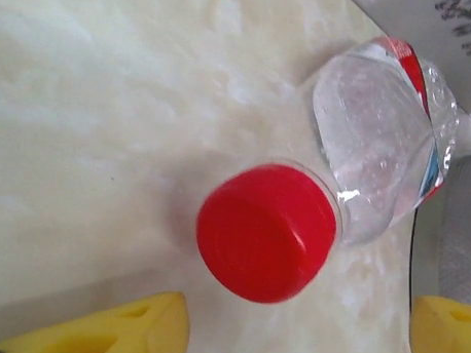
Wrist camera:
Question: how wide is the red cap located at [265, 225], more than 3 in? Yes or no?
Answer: no

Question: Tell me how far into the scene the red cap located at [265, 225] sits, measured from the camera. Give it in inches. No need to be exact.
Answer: 3

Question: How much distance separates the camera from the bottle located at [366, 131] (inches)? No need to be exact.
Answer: 5

